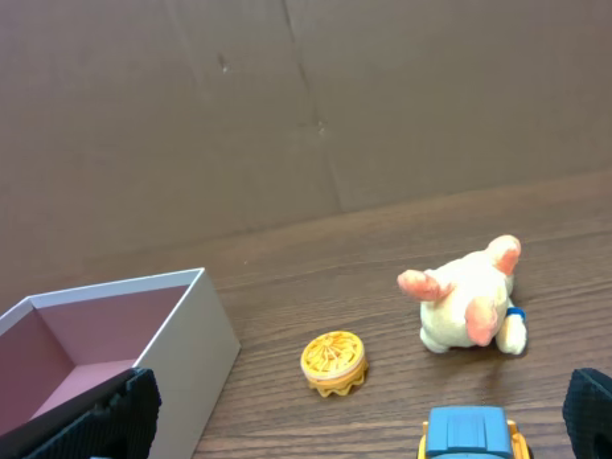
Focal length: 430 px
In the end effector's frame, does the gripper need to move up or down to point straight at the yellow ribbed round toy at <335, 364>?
Down.
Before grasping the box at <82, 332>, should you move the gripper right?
No.
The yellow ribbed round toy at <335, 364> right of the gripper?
No.
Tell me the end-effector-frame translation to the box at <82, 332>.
Left: 10.9 inches, down: 7.6 inches and forward: 10.8 inches.
